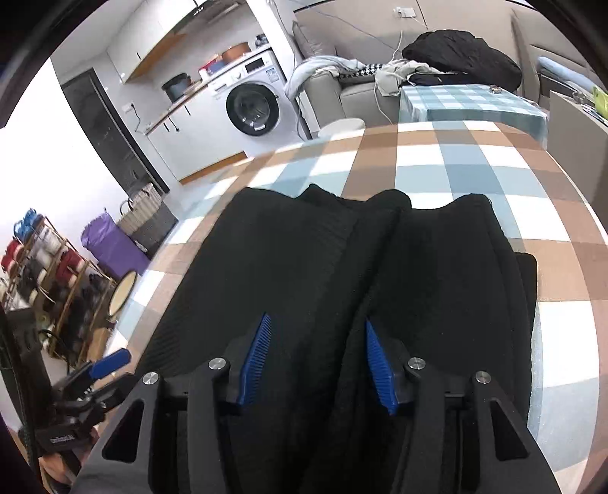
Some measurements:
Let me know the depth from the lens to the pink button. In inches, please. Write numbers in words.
no pink button visible
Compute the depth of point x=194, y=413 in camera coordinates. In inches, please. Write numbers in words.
two inches
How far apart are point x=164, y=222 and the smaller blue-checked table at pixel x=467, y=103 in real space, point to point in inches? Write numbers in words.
seventy-three inches
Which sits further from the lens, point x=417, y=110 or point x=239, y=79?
point x=239, y=79
